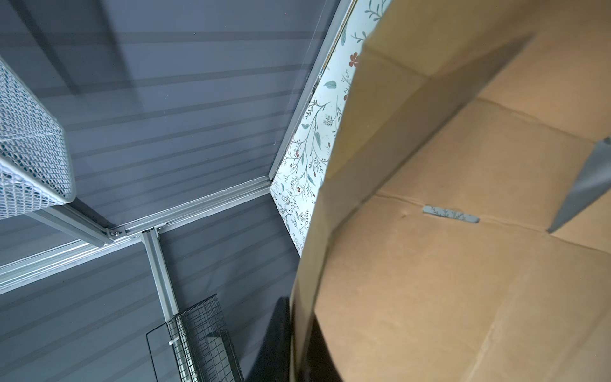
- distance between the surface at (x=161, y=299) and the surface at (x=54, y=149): 0.455m
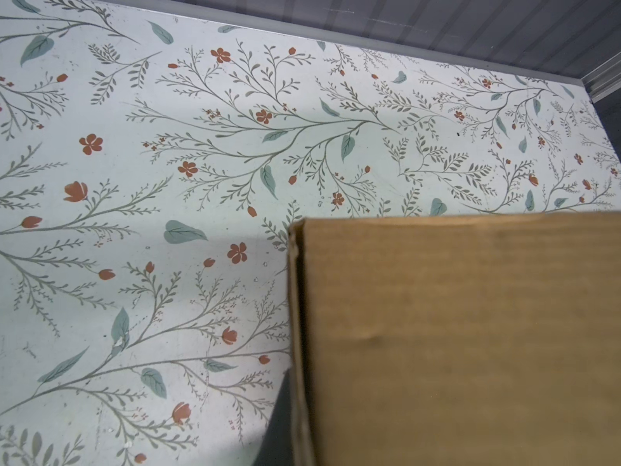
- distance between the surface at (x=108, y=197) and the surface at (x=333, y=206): 0.187m
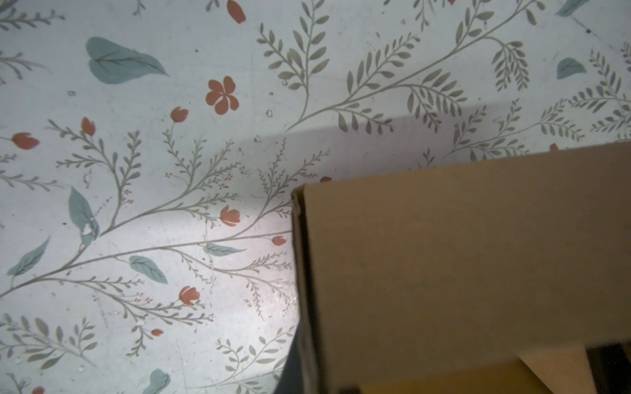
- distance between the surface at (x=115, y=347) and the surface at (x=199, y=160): 0.120m
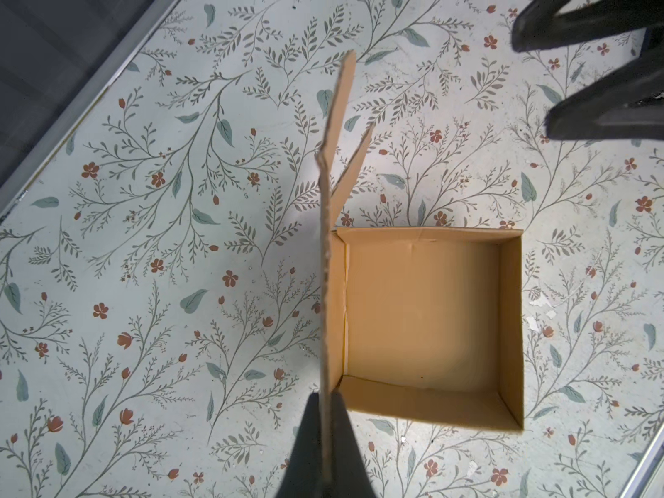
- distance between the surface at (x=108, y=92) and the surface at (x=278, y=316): 0.308m
